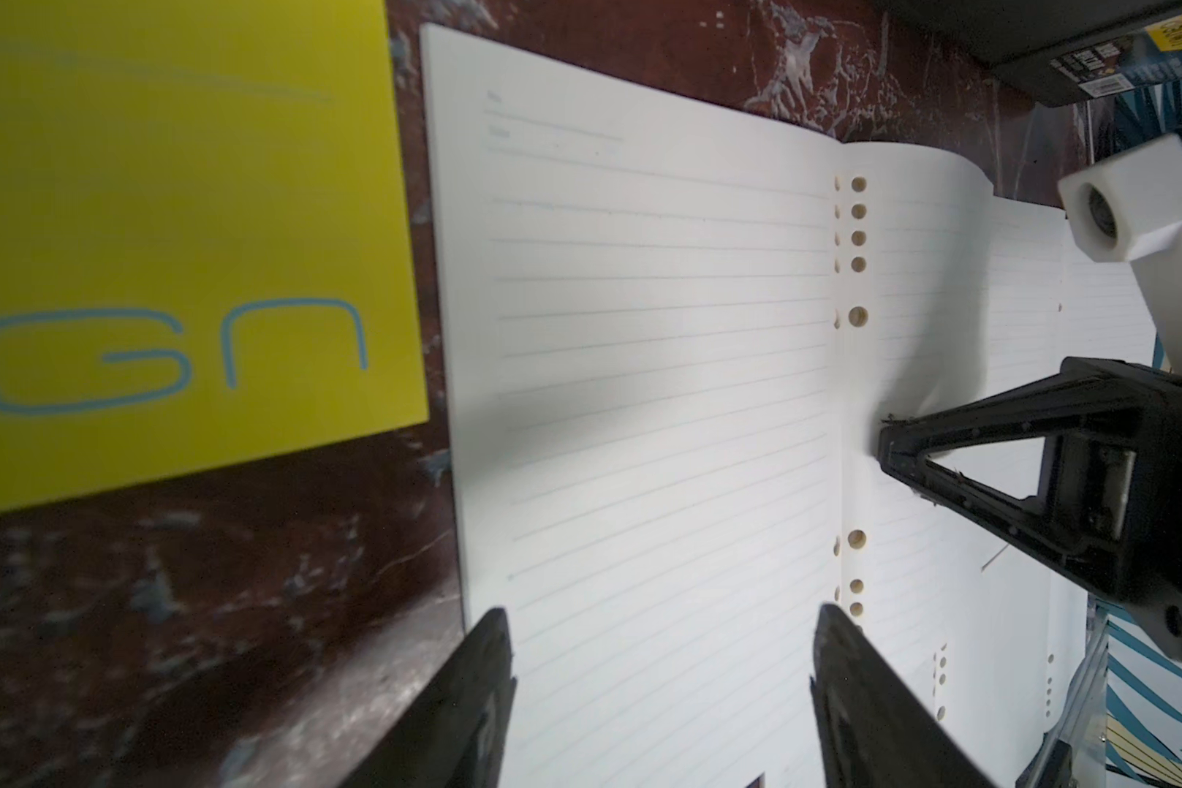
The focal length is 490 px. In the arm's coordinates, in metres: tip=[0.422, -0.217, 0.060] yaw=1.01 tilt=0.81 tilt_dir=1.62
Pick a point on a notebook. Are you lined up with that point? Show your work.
Notebook: at (646, 335)
Where the gripper would land if lowered vertically: (562, 555)
Error right in the image ≈ 0.026 m
Error up in the image ≈ 0.051 m
Image right, in the arm's axes = (cos(yaw), sin(yaw)) = (cos(1.01), sin(1.01)) = (0.532, 0.847)
Image up, in the arm's axes = (-sin(yaw), cos(yaw)) = (-0.847, 0.532)
Move = error right × image right + error up × image up = 0.026 × (0.532, 0.847) + 0.051 × (-0.847, 0.532) = (-0.029, 0.049) m
New position = tip + move = (0.422, -0.217) + (-0.029, 0.049) = (0.393, -0.168) m
Distance to move = √((-0.029)² + 0.049²) = 0.057 m
Lined up (within 0.02 m)? 0.057 ≥ 0.02, so no
